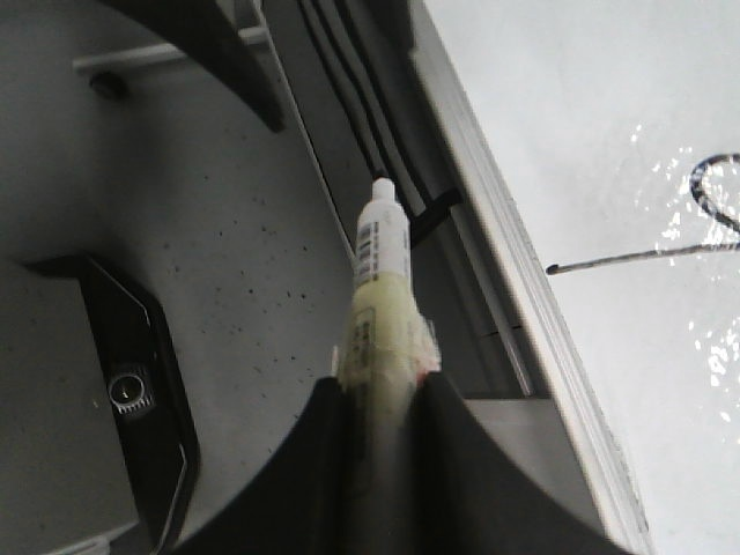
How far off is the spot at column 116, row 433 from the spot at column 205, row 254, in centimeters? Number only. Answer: 39.4
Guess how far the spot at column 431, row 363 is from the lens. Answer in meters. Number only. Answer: 0.121
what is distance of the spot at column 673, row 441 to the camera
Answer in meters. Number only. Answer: 0.265
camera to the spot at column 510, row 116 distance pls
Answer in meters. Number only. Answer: 0.296
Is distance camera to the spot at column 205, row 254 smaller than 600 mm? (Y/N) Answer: N
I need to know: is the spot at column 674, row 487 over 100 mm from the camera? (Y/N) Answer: Y
